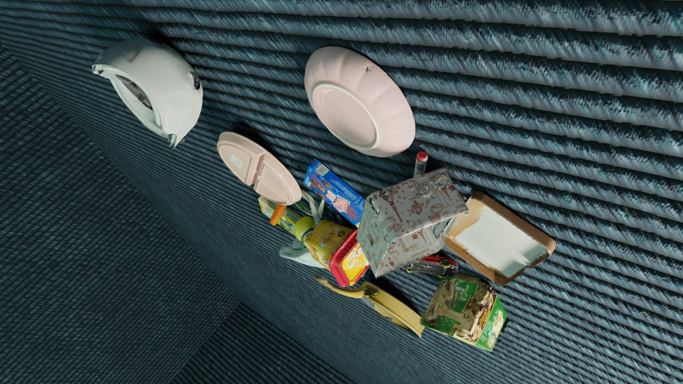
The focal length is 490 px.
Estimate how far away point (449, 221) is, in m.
0.672
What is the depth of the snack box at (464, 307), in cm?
90.9
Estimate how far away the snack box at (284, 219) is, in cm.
132.0
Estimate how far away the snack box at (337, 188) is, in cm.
97.8
